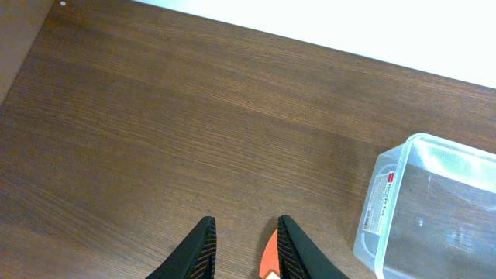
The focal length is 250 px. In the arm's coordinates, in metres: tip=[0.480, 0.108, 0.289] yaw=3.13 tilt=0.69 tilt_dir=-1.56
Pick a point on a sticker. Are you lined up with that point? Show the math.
Sticker: at (380, 198)
Spot straight below the gripper: (250, 207)
Gap right in the image ≈ 0.173 m
Gap up in the image ≈ 0.015 m
Image right, in the arm's axes = (cos(yaw), sin(yaw)) = (cos(3.13), sin(3.13)) = (-1.000, 0.012)
Image up, in the arm's axes = (-sin(yaw), cos(yaw)) = (-0.012, -1.000)
Move = gap right × image right + gap up × image up = 0.173 × (-1.000, 0.012) + 0.015 × (-0.012, -1.000) = (-0.173, -0.013) m
New position = tip + move = (0.480, 0.108) + (-0.173, -0.013) = (0.307, 0.095) m
Length of the move = √((-0.173)² + (-0.013)²) = 0.173 m
Lined up (within 0.02 m)? 0.173 ≥ 0.02, so no
